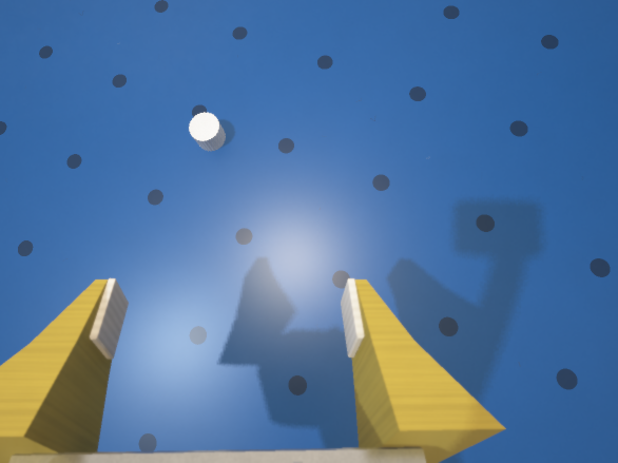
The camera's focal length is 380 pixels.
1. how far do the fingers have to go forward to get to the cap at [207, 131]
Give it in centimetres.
11.2
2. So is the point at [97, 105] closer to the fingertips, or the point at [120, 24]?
point at [97, 105]
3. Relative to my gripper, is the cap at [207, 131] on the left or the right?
left
